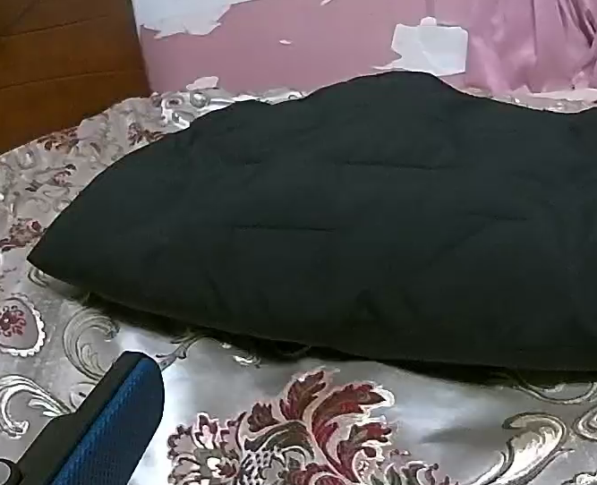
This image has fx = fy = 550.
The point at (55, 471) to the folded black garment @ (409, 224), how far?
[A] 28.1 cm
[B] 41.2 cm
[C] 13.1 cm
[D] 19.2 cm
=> [A]
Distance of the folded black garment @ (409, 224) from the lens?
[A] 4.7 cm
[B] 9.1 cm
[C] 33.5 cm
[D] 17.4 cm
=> [C]
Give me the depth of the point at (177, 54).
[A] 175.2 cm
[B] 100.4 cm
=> [A]
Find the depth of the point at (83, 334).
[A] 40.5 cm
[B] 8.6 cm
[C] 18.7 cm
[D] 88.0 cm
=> [A]
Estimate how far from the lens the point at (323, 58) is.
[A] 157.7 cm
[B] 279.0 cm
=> [A]
